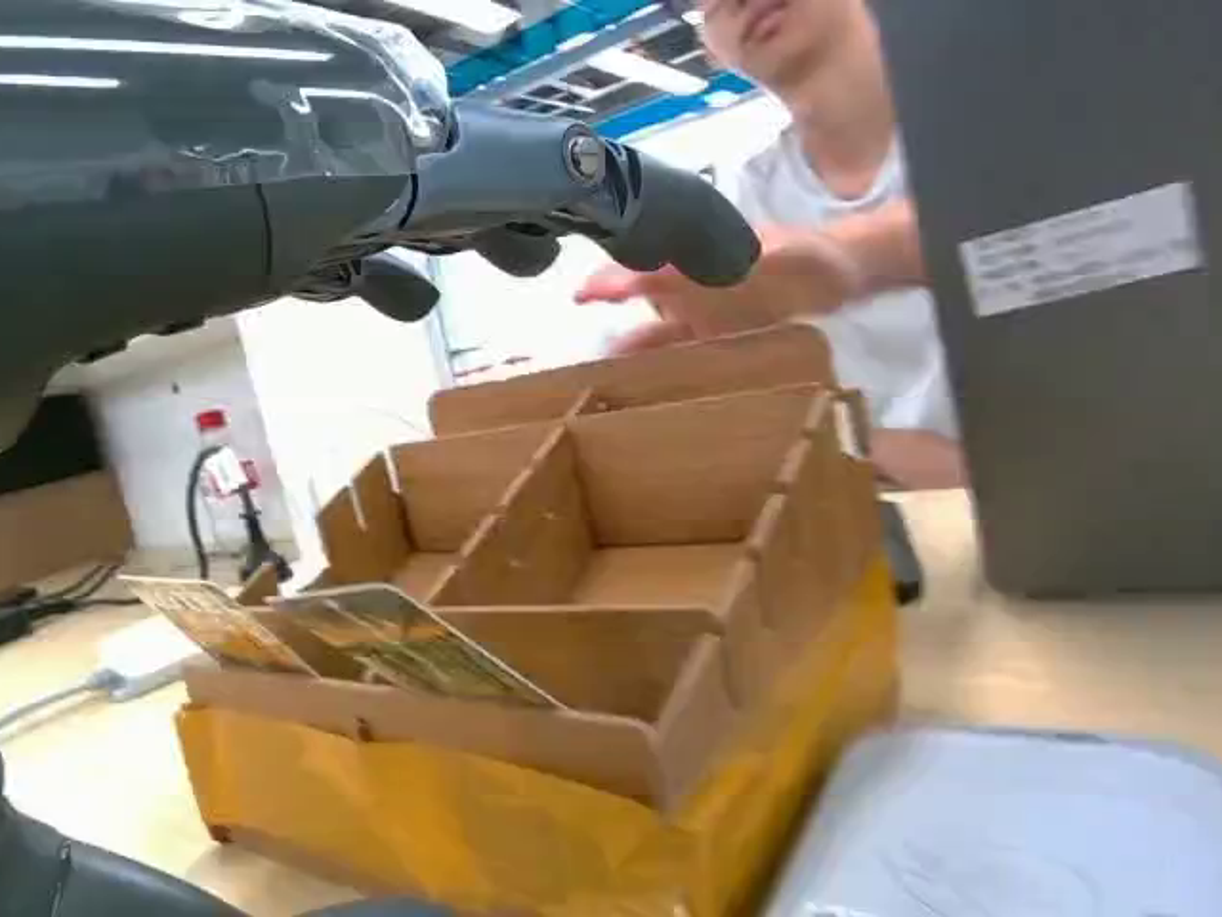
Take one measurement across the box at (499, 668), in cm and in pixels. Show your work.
Actual size ≈ 24.7 cm
Edge pixels: (181, 728), (890, 595)
Size in pixels = √((890 - 181)² + (728 - 595)²) = 721 px
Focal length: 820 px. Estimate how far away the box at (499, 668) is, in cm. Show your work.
Distance from the camera = focal length · actual size / size in pixels = 820 · 24.7 / 721 = 28.1 cm
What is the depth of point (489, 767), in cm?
20.1
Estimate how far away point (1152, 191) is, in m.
0.265
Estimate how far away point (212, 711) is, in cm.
28.1
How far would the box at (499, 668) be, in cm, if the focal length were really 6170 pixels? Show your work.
Distance from the camera = focal length · actual size / size in pixels = 6170 · 24.7 / 721 = 211.4 cm
